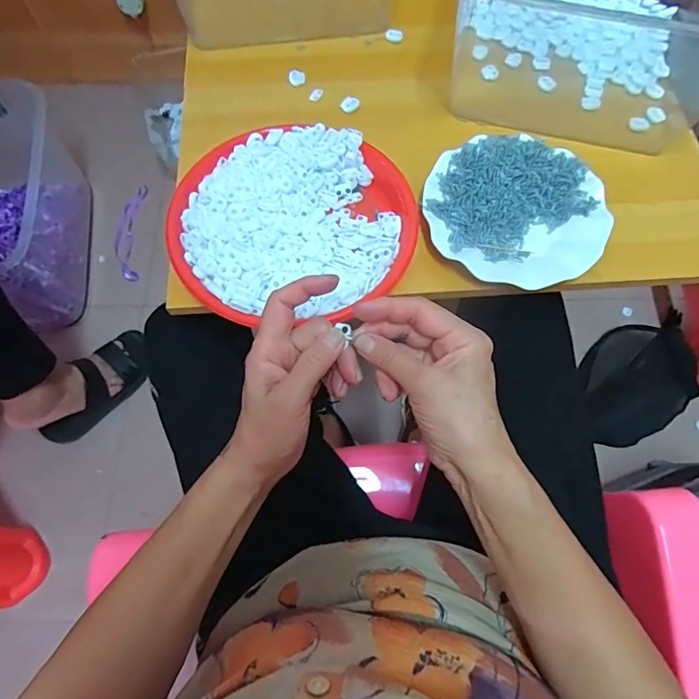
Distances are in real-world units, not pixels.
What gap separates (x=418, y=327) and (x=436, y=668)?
0.208m

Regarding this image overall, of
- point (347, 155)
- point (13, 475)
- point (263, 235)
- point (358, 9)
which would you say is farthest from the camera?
point (13, 475)

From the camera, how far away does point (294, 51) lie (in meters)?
0.560

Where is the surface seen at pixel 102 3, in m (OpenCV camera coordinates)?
(-0.583, -0.819, 1.091)

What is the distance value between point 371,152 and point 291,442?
32.7 cm

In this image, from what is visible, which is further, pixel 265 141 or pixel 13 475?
pixel 13 475

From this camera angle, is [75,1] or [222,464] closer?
[222,464]

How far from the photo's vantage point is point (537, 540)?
280mm

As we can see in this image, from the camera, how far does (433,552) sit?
388 mm

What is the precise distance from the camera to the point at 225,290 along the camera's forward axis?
0.409m

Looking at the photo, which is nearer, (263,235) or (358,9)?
(263,235)

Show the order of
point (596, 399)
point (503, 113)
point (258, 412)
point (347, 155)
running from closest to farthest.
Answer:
point (258, 412) < point (347, 155) < point (503, 113) < point (596, 399)

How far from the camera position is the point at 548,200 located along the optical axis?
0.476 m

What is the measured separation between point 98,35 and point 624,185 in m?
1.260

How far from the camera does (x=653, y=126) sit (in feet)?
1.706

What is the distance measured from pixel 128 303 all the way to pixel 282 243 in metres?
0.702

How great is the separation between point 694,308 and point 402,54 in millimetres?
688

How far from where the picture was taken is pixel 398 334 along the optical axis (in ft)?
1.057

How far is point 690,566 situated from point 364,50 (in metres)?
0.630

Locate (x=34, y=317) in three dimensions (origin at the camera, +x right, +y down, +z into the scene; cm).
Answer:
(-59.8, -6.2, 87.5)

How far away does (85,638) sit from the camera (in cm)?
29.1

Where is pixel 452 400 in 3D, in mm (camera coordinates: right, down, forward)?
(62, 31, 278)

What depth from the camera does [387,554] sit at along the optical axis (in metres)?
0.385
